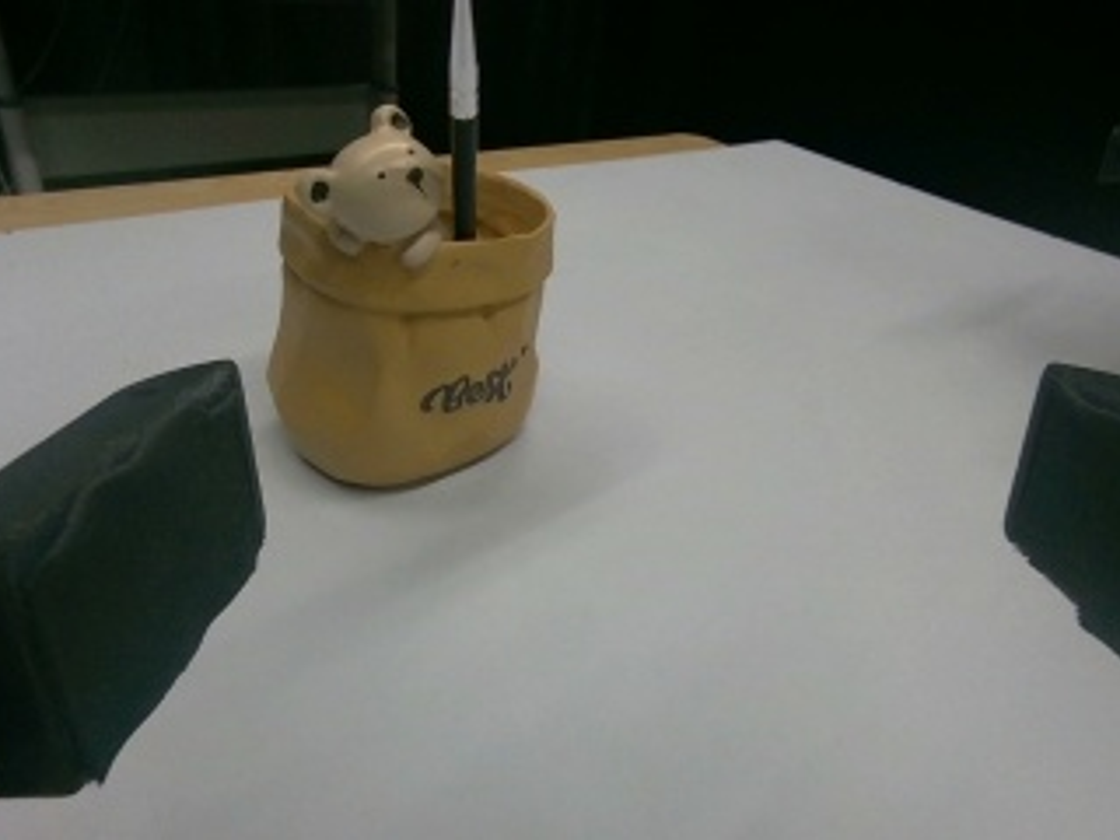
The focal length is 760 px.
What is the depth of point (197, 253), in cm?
34.2
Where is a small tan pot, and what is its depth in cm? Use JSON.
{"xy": [404, 369], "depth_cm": 20.5}
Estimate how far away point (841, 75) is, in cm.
107.9
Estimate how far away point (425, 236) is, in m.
0.187
